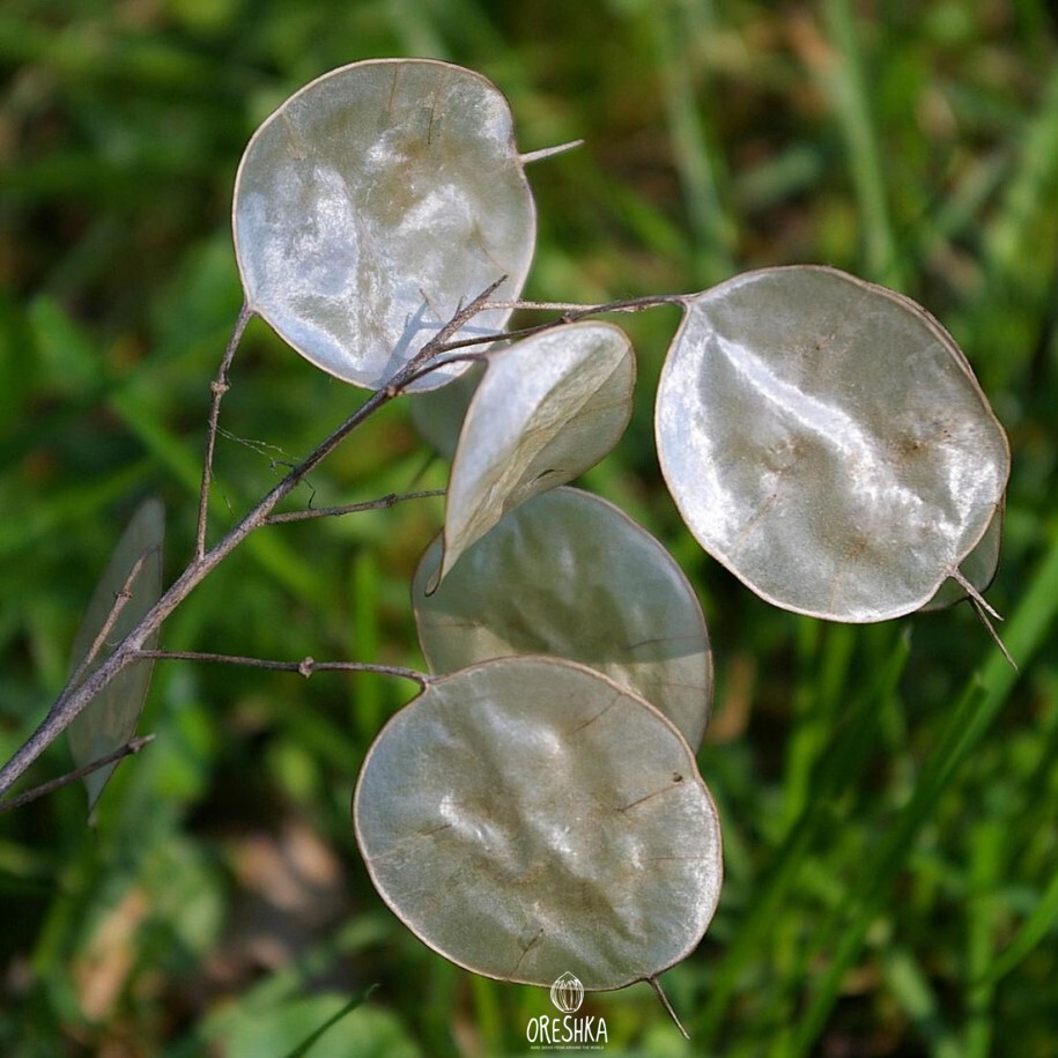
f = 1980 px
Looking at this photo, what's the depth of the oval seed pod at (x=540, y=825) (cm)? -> about 21 cm
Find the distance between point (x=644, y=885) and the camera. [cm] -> about 21 cm
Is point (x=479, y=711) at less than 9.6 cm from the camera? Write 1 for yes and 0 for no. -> 0
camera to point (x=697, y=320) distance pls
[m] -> about 0.21 m
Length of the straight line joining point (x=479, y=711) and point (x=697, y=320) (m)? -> about 0.05 m
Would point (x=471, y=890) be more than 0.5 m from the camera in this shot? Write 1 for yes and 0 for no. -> 0
